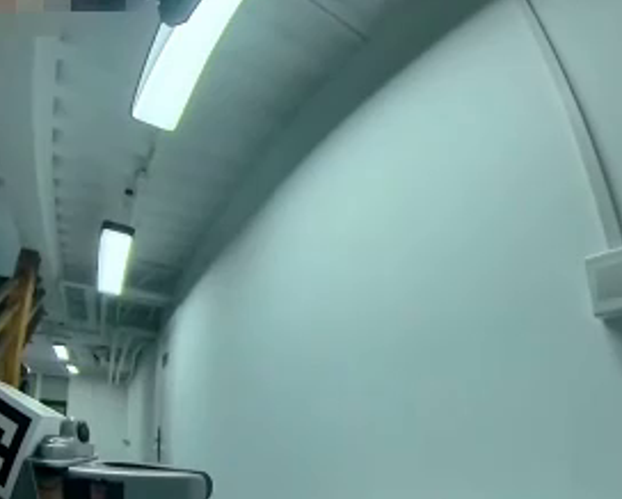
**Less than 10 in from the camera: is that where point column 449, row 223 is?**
No.

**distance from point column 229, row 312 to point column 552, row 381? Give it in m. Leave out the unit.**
1.528

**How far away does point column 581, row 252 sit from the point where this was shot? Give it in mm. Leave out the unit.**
405

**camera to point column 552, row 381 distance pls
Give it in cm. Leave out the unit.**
37.8

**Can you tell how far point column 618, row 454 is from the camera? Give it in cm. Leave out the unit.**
26.1

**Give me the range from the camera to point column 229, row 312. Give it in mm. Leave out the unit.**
1714

